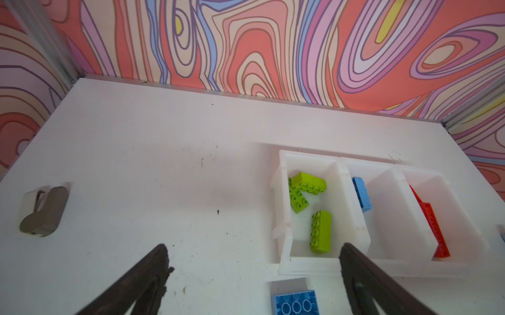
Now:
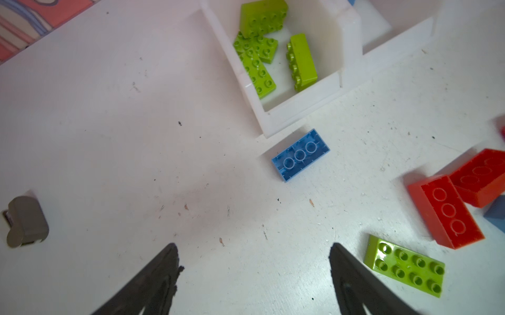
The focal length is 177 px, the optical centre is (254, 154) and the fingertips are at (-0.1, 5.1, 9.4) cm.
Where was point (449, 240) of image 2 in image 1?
out of view
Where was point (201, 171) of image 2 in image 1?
[213, 264]
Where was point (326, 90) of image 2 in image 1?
[332, 266]
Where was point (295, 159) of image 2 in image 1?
[292, 308]
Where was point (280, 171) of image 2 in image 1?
[277, 309]
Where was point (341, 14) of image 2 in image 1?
[360, 229]
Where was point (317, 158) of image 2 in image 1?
out of view
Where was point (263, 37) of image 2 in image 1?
[301, 194]
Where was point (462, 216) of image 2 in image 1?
out of view
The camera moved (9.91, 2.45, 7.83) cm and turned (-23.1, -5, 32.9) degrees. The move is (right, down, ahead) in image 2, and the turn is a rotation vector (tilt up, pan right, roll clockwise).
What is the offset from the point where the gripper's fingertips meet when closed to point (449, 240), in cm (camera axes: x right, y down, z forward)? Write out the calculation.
In image 1: out of view, so can't triangulate
Depth ≈ 17.7 cm
Right of the camera ≈ 19.7 cm
Down from the camera ≈ 8.1 cm
From the fingertips = (right, down, depth) − fingertips = (19.7, 8.1, 17.7) − (-0.1, 5.1, 9.4) = (19.8, 3.0, 8.3) cm
Would the fingertips close on that exact spot? no
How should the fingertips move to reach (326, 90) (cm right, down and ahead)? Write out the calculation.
In image 1: (332, 266)
Lens distortion: small
With the camera's turn undone = (332, 266) rotated by (23.1, 5, -32.9) degrees = (369, 131)
Disparity in x = 369 − 326 = 43 px
Pixels from centre = 369 − 254 = 115 px
Depth = (focal length × move right − pixels from centre × move ahead) / disparity = (177 × 9.91 − 115 × 7.83) / 43 = (1754.07 − 900.45) / 43 = 853.62 / 43 = 19.9 cm
Right of the camera ≈ 8.1 cm
Down from the camera ≈ -6.7 cm
From the fingertips = (right, down, depth) − fingertips = (8.1, -6.7, 19.9) − (-0.1, 5.1, 9.4) = (8.2, -11.8, 10.5) cm
Would the fingertips close on that exact spot? no
